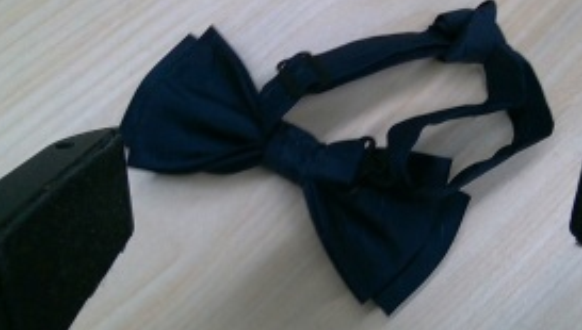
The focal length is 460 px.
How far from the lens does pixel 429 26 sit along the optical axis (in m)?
0.167

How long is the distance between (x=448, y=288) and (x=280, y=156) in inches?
2.86

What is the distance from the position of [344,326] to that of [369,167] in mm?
55

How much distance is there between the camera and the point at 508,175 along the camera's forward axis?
160mm

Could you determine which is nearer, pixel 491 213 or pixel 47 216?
pixel 47 216

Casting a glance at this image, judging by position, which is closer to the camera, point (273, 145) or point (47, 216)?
point (47, 216)

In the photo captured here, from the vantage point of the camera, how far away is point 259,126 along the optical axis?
15.6 cm

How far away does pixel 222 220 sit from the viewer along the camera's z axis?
165mm

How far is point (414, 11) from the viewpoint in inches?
6.76

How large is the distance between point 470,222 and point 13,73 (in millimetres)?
176

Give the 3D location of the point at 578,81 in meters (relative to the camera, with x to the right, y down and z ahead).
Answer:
(0.107, -0.031, 0.164)

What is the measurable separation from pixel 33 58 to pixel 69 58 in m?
0.014

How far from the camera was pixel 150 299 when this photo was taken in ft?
0.532

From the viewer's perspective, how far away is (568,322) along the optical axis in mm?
152

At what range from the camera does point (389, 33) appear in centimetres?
17.1

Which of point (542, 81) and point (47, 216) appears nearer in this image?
point (47, 216)

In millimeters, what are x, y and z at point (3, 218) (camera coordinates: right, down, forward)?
(-37, 7, 63)
